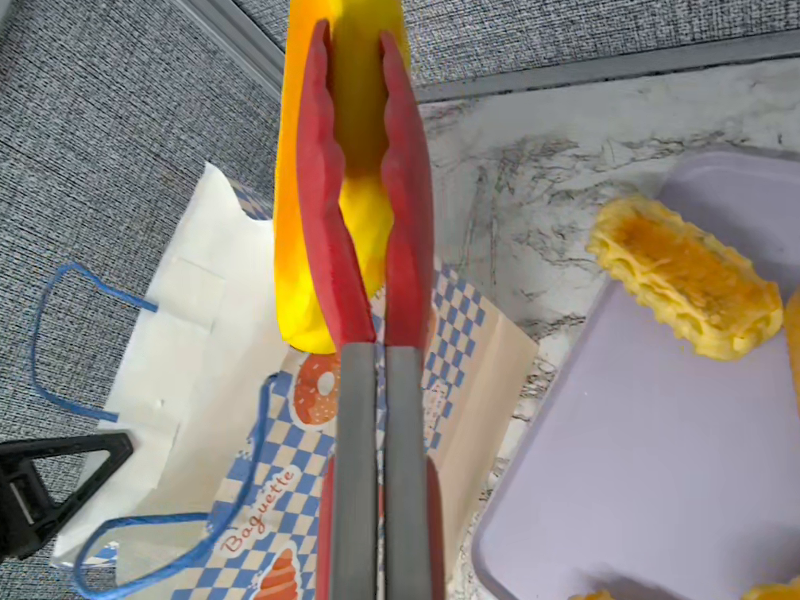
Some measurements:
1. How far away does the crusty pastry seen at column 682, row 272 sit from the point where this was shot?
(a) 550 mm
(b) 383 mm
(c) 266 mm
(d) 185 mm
b
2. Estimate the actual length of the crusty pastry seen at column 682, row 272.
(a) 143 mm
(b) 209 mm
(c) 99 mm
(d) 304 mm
a
